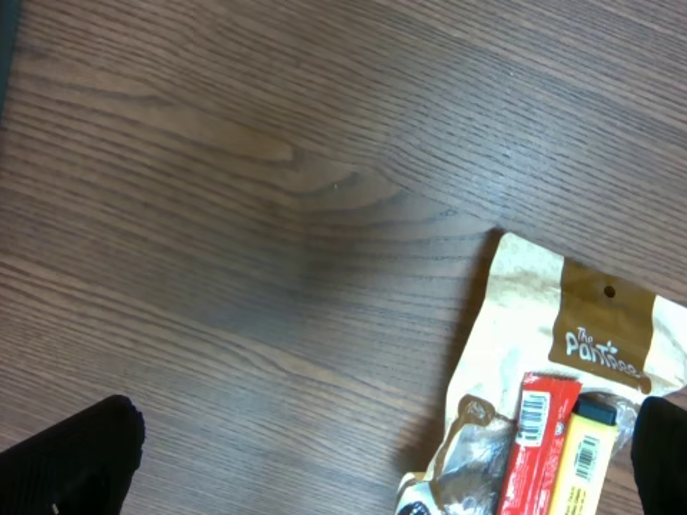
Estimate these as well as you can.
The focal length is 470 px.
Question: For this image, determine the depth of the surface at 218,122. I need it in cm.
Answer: 27.6 centimetres

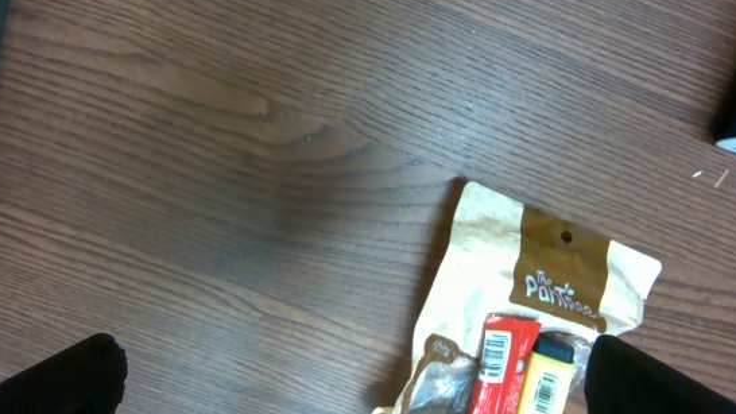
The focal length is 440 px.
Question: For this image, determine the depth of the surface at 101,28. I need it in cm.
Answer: 25.4 centimetres

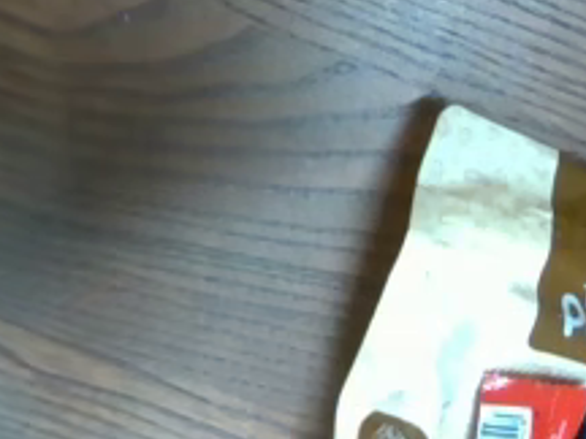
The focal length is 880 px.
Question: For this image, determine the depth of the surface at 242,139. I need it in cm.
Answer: 28.4 centimetres

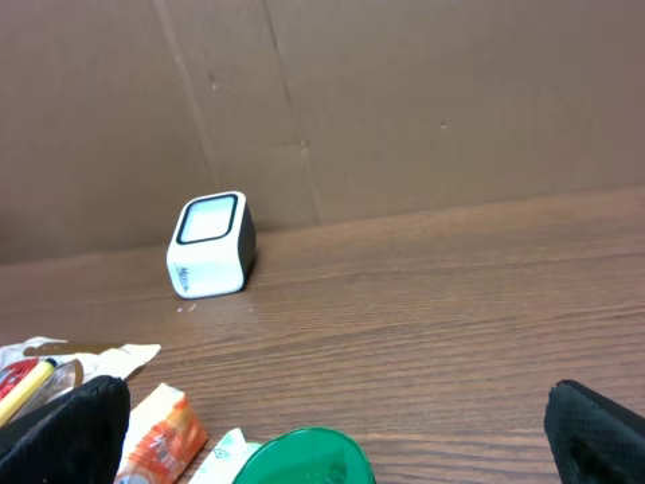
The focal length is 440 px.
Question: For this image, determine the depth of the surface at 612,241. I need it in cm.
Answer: 43.7 centimetres

